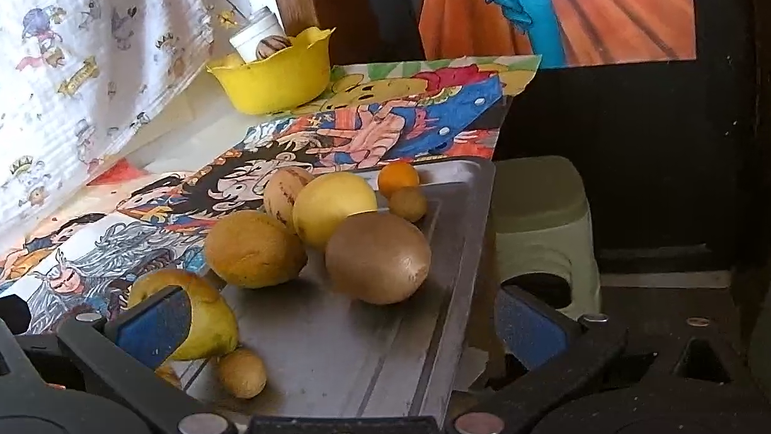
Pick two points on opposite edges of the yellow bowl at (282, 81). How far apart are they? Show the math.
True span ≈ 16.7 cm
Edges: (226, 93), (329, 58)
Span in pixels = √((329 - 226)² + (93 - 58)²) = 109 px
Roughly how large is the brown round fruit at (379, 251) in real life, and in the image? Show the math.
True span ≈ 5.0 cm
Edges: (361, 299), (394, 215)
Span in pixels = √((394 - 361)² + (299 - 215)²) = 90 px
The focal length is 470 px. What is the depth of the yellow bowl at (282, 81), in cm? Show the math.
Distance = focal length × true span / span in pixels = 470 × 16.7 / 109 = 72.0 cm
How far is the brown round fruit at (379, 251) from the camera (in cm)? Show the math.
Distance = focal length × true span / span in pixels = 470 × 5.0 / 90 = 26.1 cm
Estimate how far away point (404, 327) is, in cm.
24.3
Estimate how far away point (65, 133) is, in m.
0.52
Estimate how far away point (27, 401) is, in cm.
5.2
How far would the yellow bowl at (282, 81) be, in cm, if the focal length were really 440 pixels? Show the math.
Distance = focal length × true span / span in pixels = 440 × 16.7 / 109 = 67.4 cm
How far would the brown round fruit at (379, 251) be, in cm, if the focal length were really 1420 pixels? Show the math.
Distance = focal length × true span / span in pixels = 1420 × 5.0 / 90 = 78.9 cm
